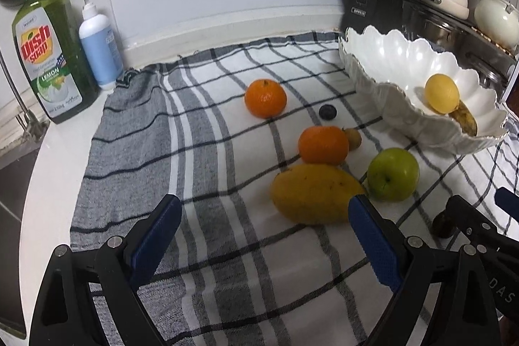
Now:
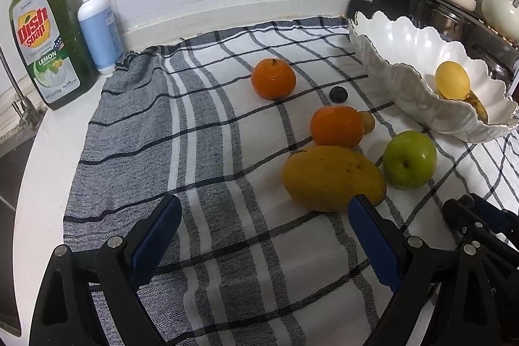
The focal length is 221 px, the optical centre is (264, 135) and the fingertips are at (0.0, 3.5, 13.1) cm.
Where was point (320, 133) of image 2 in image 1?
[307, 152]
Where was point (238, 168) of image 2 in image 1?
[231, 184]
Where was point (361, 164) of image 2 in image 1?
[343, 181]
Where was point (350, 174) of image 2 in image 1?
[333, 191]
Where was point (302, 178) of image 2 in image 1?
[289, 194]
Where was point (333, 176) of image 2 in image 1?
[318, 193]
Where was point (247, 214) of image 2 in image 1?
[239, 226]
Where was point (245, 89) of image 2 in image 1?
[239, 108]
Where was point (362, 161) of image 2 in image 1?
[345, 178]
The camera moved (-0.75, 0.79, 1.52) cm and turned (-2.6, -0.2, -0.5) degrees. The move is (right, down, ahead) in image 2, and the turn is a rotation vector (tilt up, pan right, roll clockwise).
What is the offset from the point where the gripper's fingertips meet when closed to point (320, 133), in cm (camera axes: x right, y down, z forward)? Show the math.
Match in image 1: (307, 152)
Lens distortion: too large to triangulate
Depth ≈ 16.9 cm
Right of the camera = (x - centre x) · depth / focal length = (320 - 264) · 16.9 / 221 = 4.3 cm
Down from the camera = (y - centre y) · depth / focal length = (133 - 135) · 16.9 / 221 = -0.2 cm
Offset = (right, down, depth) - fingertips = (4.3, -0.2, 16.9) - (0.0, 3.5, 13.1) = (4.3, -3.7, 3.8) cm
Between the fingers? no
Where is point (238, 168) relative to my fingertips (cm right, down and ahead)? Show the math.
Match in image 1: (231, 184)
Lens distortion: small
With the camera's turn undone = (231, 184) rotated by (2.6, 0.2, 0.5) degrees = (232, 173)
Parallax in x = 232 - 238 = -6 px, too small to triangulate
Depth ≈ 17.9 cm
Right of the camera = (x - centre x) · depth / focal length = (238 - 264) · 17.9 / 221 = -2.1 cm
Down from the camera = (y - centre y) · depth / focal length = (168 - 135) · 17.9 / 221 = 2.7 cm
Offset = (right, down, depth) - fingertips = (-2.1, 2.7, 17.9) - (0.0, 3.5, 13.1) = (-2.1, -0.8, 4.8) cm
Between the fingers? no
